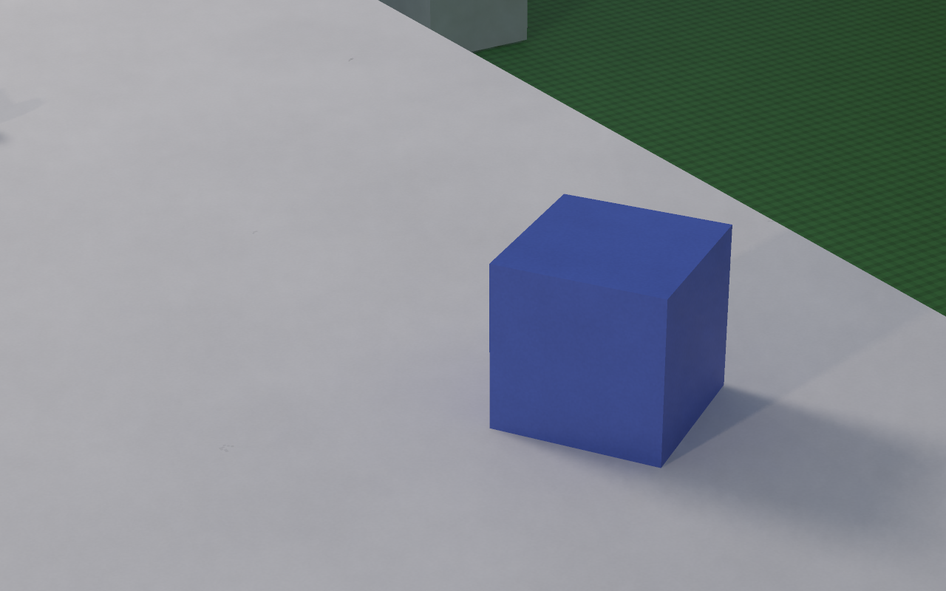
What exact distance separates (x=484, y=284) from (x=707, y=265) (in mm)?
101

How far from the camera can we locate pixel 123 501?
49.6cm

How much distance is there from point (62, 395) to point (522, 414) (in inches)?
4.68

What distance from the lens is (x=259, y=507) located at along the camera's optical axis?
19.43 inches

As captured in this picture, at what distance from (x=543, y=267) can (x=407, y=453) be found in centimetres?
5.7

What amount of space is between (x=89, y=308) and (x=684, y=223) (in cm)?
17.1

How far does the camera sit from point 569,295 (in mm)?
499

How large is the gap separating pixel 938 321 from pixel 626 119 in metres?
2.139

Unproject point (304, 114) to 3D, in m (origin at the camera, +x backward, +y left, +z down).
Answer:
(-0.713, 0.056, -0.061)

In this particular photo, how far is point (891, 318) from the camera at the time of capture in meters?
0.577

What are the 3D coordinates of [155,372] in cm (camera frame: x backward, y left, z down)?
(-55.2, 8.3, 2.0)

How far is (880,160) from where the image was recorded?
101.40 inches

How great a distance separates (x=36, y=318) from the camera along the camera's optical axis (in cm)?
58.1

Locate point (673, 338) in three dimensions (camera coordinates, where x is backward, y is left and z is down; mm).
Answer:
(-498, -47, 10)

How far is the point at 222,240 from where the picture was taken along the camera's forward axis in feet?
2.049

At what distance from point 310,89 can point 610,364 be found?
26.3 cm

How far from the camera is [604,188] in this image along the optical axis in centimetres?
65.6

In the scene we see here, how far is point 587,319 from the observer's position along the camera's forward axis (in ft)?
1.639
